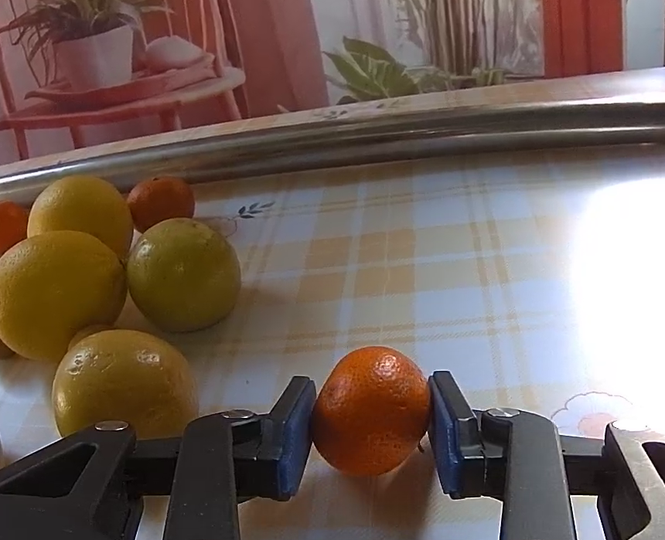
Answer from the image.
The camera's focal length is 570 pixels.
Of pixel [216, 181] and pixel [308, 93], nearest the camera position is pixel [216, 181].
From where the picture was taken, pixel [175, 305] is about 23.4 cm away.
For pixel [86, 242] versus pixel [664, 497], closer to the camera is pixel [664, 497].
Pixel [356, 222] lies at roughly 29.8 cm from the camera.
